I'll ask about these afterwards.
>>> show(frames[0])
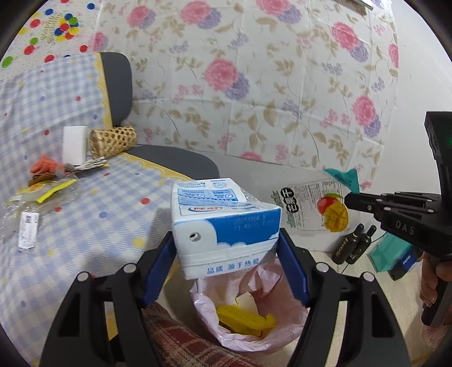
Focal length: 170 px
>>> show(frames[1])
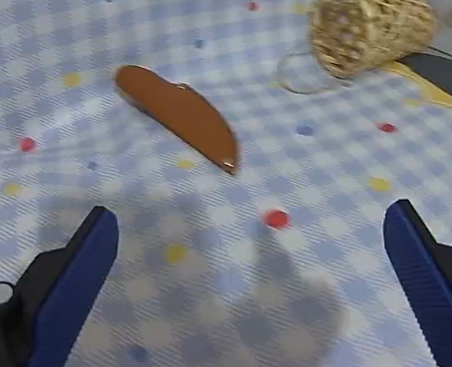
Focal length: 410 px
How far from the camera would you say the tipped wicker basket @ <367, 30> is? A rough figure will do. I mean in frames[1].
34 centimetres
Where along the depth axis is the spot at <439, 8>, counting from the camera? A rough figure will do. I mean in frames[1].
51 centimetres
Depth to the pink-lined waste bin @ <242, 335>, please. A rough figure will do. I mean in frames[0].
26 centimetres
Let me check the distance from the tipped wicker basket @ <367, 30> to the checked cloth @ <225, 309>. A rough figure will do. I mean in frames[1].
28 centimetres
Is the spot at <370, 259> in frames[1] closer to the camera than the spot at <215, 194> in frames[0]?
Nope
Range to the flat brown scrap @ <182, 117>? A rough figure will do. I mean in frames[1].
31 centimetres
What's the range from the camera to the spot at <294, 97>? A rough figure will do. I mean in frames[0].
45 centimetres
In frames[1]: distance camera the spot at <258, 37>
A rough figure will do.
40 centimetres
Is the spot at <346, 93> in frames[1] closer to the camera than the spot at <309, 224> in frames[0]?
Nope
